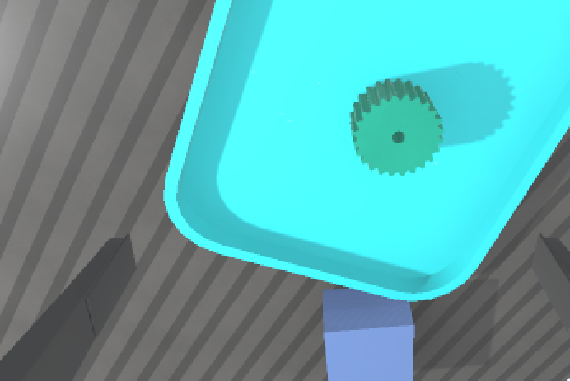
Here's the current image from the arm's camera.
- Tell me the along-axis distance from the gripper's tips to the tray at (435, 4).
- about 13.1cm
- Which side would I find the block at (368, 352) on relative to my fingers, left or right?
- right
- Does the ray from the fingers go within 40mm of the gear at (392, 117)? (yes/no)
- yes
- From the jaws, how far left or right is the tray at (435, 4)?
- right 4.7cm
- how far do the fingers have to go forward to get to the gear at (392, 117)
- about 10.9cm
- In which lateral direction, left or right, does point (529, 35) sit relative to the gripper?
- right
